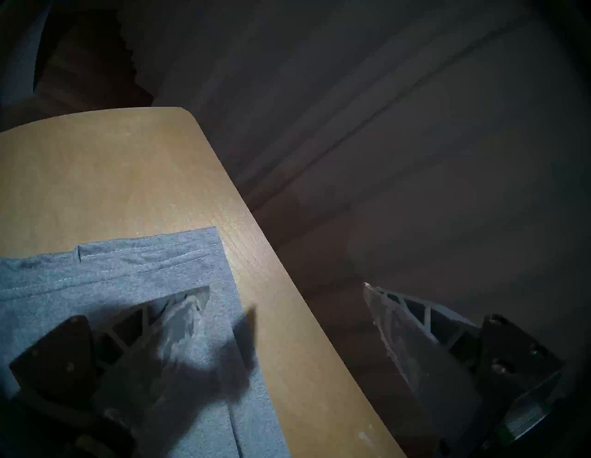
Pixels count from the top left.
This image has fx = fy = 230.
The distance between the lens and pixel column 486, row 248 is 56.6 cm.
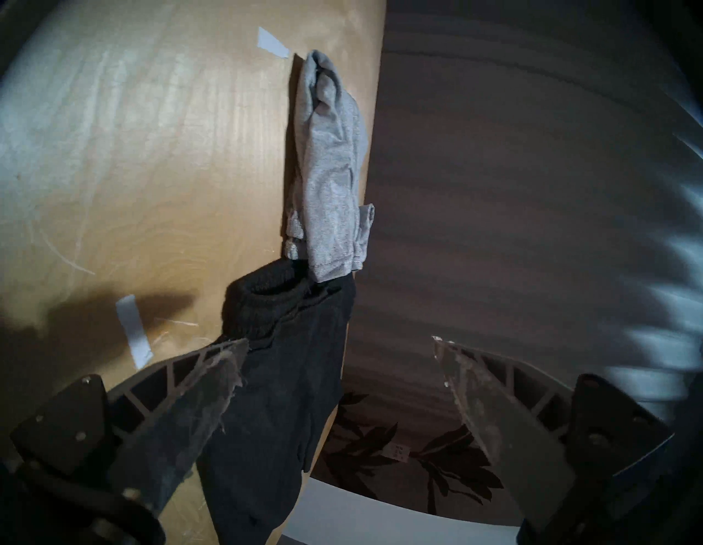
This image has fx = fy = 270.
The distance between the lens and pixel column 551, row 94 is 74.6 cm.
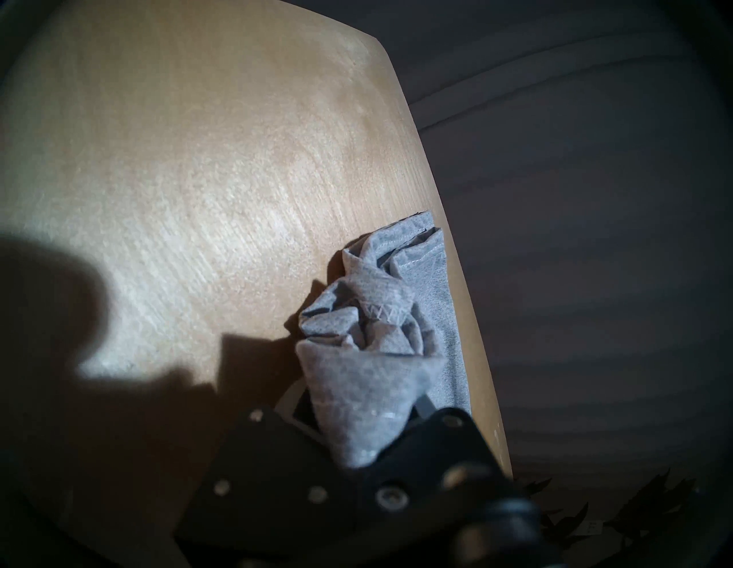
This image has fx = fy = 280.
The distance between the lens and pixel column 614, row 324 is 72.2 cm.
